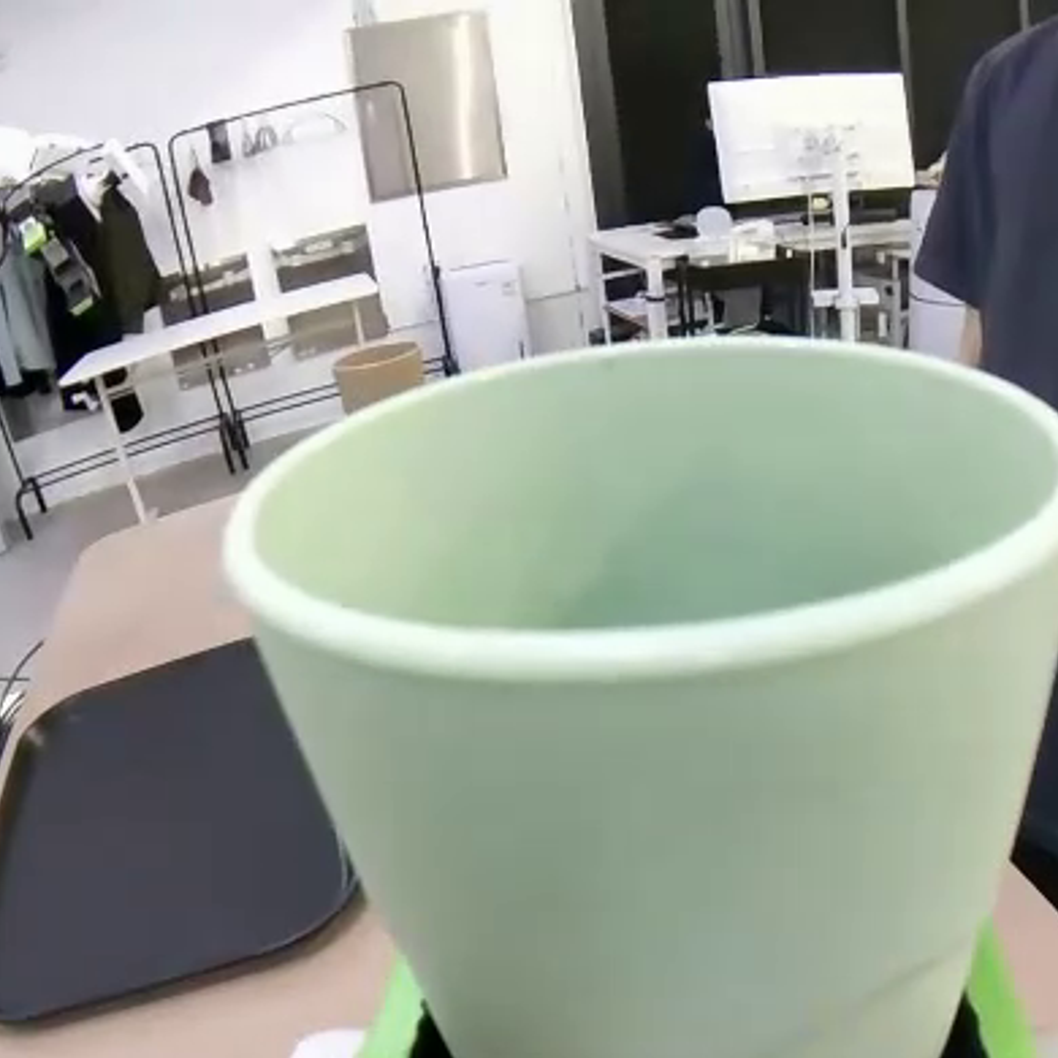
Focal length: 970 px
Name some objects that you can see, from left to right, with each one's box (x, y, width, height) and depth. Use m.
dark hanging jacket: [38, 182, 106, 249], 3.237 m
white desk: [60, 274, 320, 250], 2.898 m
brown waste basket: [334, 339, 89, 73], 0.829 m
white cabinet: [442, 263, 87, 109], 3.960 m
white desk: [589, 220, 325, 119], 3.149 m
white cabinet: [909, 187, 57, 174], 2.922 m

